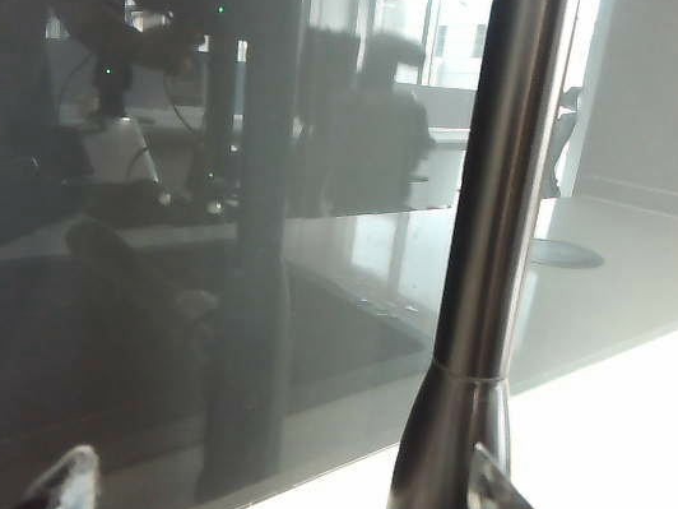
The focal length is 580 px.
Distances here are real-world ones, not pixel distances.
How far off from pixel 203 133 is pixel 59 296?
0.065 m

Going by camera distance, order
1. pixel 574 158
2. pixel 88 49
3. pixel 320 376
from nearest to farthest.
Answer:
pixel 88 49 → pixel 320 376 → pixel 574 158

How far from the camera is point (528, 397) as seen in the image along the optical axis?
37.6 cm

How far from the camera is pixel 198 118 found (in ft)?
0.592

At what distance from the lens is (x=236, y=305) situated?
21.1cm

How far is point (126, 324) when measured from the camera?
187mm

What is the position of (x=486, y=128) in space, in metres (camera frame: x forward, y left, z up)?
(0.164, -0.042, 0.036)

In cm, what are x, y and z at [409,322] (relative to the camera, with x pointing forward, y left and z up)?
(27.3, -3.3, -3.2)

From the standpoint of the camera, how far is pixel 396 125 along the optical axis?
9.14 inches

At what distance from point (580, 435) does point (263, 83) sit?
1.123 ft

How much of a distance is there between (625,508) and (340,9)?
32.9cm

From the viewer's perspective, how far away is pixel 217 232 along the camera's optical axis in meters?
0.197

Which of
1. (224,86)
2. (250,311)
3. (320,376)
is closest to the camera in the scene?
(224,86)

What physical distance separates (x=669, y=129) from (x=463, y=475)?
0.328 meters

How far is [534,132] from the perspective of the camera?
161 millimetres

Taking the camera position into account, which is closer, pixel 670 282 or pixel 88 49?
pixel 88 49

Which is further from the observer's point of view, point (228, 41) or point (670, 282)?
point (670, 282)

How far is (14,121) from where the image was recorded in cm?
15.1

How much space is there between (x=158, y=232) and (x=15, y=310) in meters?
0.045

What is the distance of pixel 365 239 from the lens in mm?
239

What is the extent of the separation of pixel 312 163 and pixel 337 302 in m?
0.062

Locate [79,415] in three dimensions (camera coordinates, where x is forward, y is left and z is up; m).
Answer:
(0.186, 0.083, -0.051)

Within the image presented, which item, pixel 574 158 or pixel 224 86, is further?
pixel 574 158
